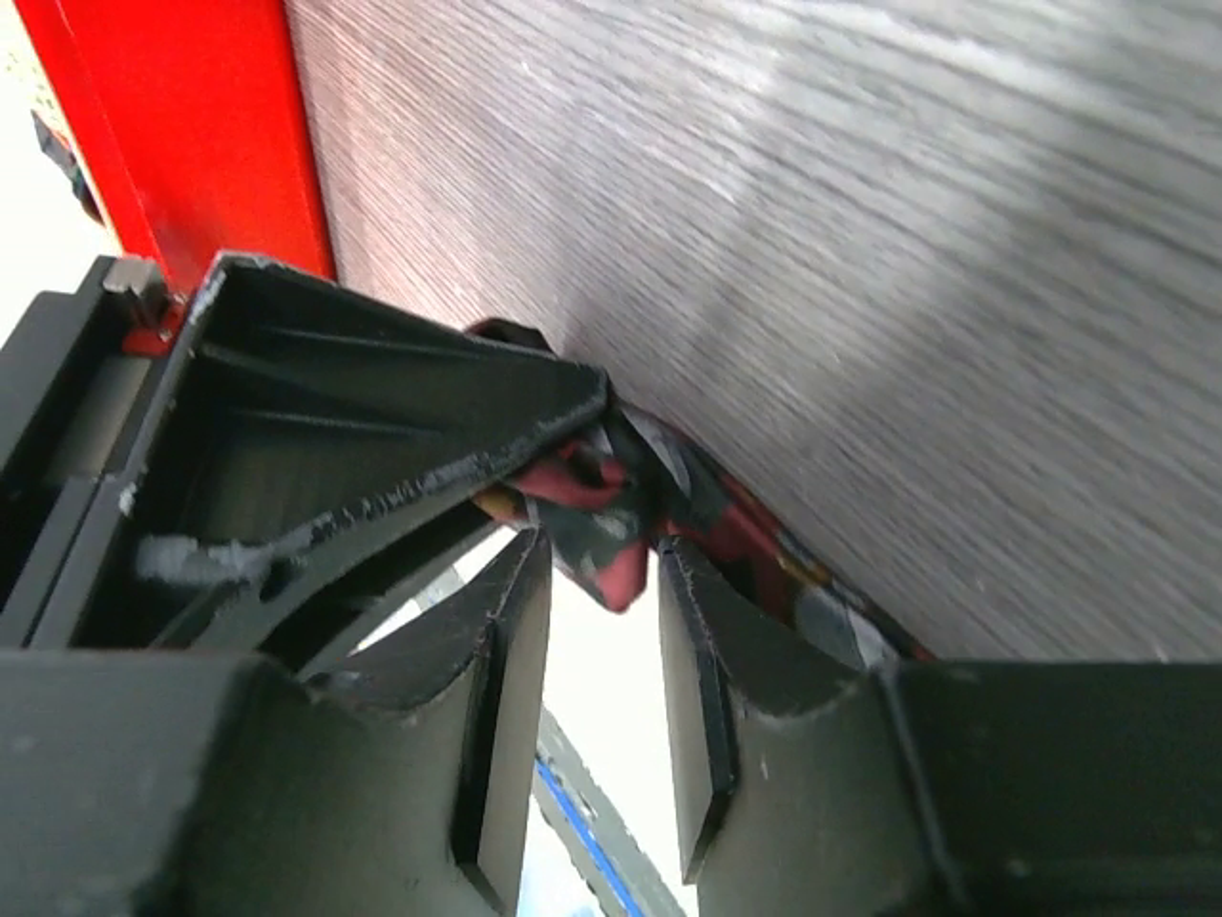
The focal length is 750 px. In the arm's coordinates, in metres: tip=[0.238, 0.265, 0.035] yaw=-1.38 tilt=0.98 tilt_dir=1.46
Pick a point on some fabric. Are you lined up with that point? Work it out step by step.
Fabric: pixel (625, 486)
Going straight down, the gripper lands at: (599, 547)
Offset right in the image ≈ -0.003 m
Offset up in the image ≈ 0.010 m
Image right, in the arm's axes = (cos(yaw), sin(yaw)) = (cos(-1.38), sin(-1.38)) = (0.190, -0.982)
Image up, in the arm's axes = (-sin(yaw), cos(yaw)) = (0.982, 0.190)
Move = offset right × image right + offset up × image up = -0.003 × (0.190, -0.982) + 0.010 × (0.982, 0.190) = (0.009, 0.005) m
Target = tip + move = (0.238, 0.265) + (0.009, 0.005) = (0.247, 0.270) m
Length of the move = √(0.009² + 0.005²) = 0.010 m
Lined up (within 0.02 m)? 0.010 < 0.02, so yes
